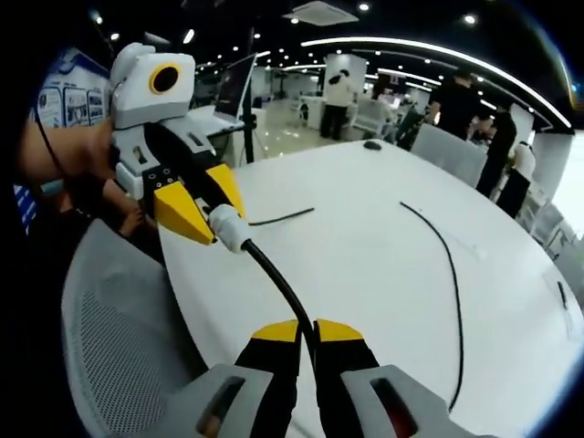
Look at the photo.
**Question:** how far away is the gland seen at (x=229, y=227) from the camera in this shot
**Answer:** Maybe 107 millimetres.

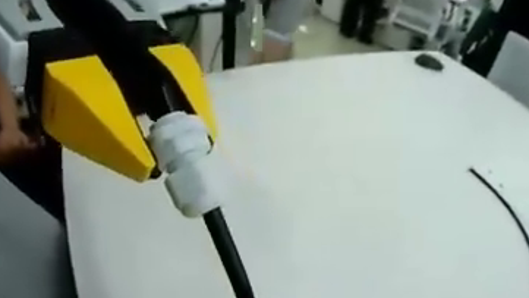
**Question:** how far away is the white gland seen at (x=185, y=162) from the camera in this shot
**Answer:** Maybe 91 millimetres.

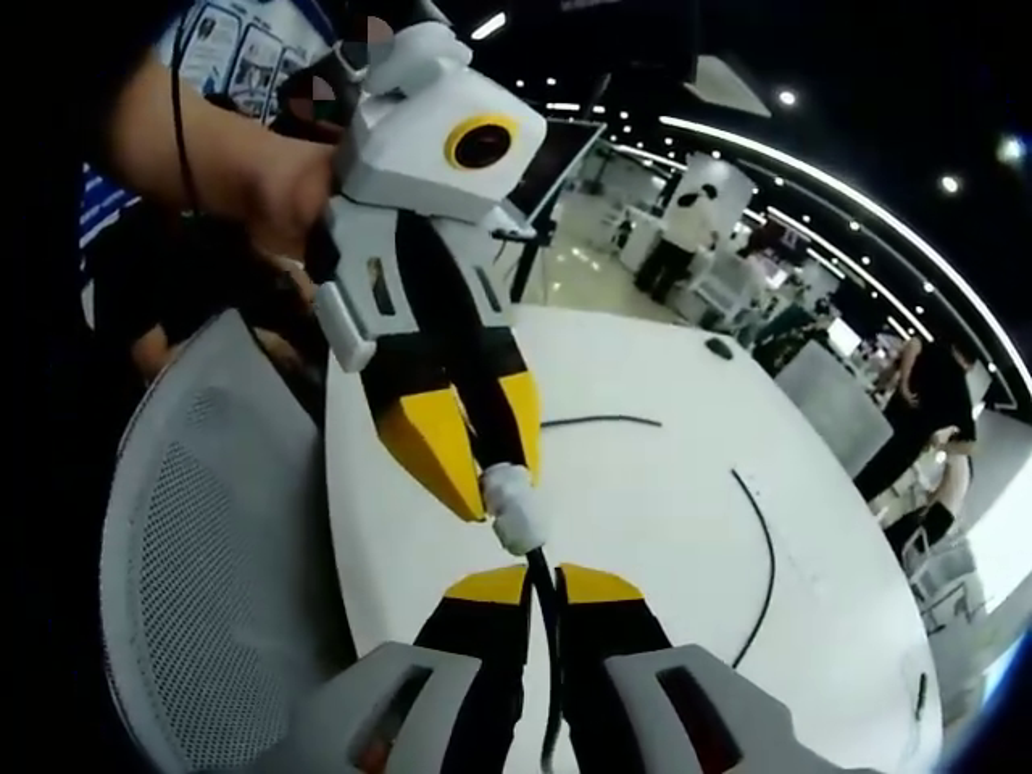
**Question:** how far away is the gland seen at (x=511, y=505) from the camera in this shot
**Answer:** Maybe 111 millimetres.

